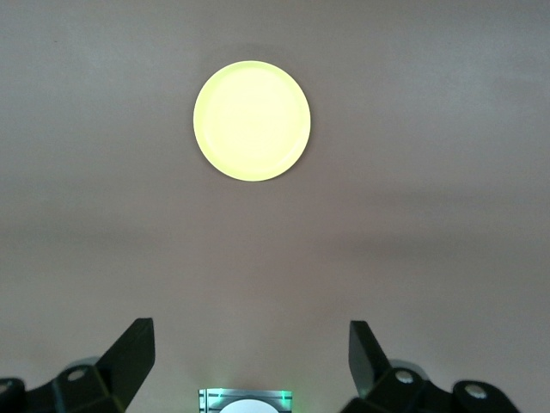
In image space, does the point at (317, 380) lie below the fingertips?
Yes.
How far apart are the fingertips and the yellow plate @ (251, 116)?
About 16.9 inches.
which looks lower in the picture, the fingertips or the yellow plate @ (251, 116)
The fingertips.
